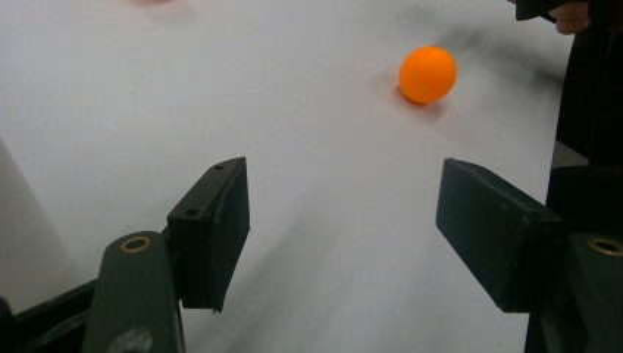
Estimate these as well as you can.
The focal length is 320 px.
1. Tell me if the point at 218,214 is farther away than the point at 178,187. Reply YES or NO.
NO
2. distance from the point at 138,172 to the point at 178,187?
The distance is about 2.0cm.
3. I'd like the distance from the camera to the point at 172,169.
The point at 172,169 sits about 15.7cm away.
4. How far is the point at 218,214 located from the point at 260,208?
Straight line: 8.2cm.
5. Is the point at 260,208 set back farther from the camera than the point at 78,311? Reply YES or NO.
YES
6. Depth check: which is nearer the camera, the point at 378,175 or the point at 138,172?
That would be the point at 138,172.
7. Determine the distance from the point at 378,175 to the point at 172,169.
Roughly 11.2cm.
